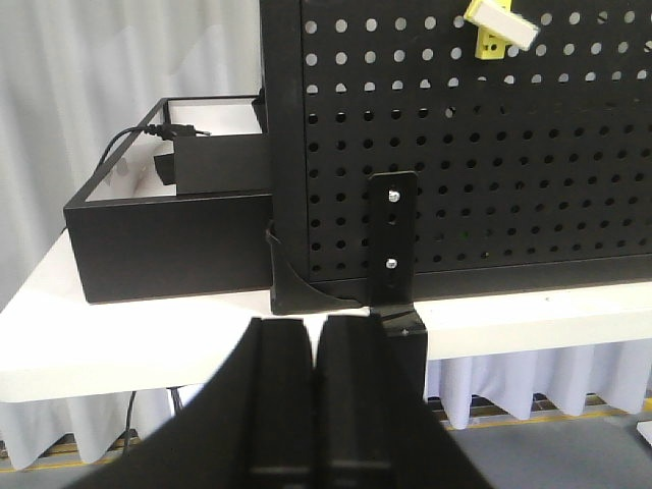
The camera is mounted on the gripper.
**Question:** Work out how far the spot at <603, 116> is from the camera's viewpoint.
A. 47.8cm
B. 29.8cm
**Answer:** B. 29.8cm

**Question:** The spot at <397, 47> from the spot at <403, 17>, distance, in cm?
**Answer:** 1.5cm

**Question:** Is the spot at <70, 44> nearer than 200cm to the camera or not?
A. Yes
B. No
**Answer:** A. Yes

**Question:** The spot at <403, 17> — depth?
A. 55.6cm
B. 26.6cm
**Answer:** B. 26.6cm

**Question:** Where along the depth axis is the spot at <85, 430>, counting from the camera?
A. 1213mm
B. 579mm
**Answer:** A. 1213mm

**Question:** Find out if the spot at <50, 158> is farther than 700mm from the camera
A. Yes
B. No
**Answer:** A. Yes

